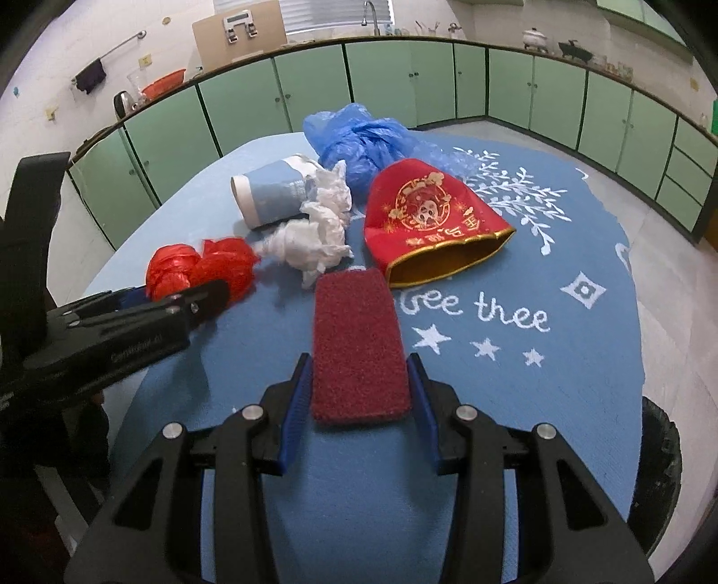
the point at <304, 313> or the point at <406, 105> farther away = The point at <406, 105>.
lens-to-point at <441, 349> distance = 0.13 m.
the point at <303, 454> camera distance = 0.11 m.
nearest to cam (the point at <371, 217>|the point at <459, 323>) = The point at <459, 323>.
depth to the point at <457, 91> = 1.65 m.
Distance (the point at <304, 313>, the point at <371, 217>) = 0.08 m.
